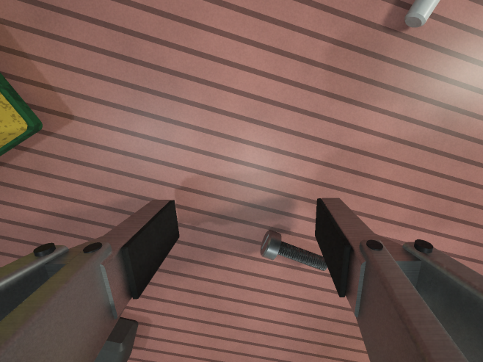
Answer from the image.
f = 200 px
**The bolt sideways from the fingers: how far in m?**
0.024 m to the right

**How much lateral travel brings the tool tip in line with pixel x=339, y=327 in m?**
0.063 m to the right

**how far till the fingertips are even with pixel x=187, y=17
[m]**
About 0.014 m

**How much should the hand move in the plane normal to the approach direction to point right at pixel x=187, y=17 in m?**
0.026 m to the left / 0.096 m up

